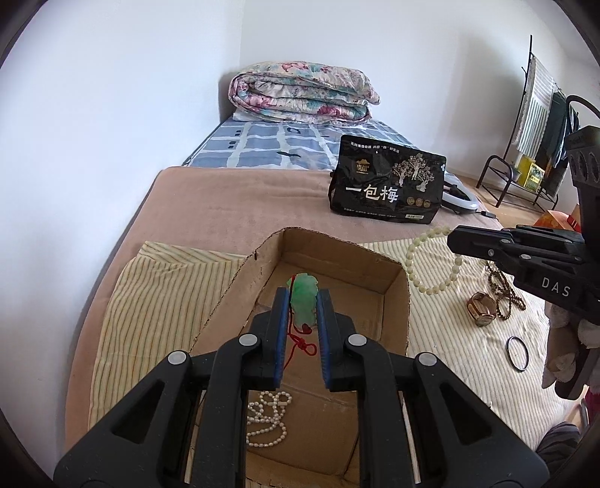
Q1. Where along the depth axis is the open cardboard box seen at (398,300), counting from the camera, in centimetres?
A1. 24.6

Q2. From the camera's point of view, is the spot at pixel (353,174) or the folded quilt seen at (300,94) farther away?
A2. folded quilt seen at (300,94)

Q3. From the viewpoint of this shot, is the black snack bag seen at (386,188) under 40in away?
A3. yep

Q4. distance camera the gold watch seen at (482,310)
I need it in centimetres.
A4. 28.5

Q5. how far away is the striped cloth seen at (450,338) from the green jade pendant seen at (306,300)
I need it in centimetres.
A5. 26.5

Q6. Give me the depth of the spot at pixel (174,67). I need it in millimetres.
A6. 409

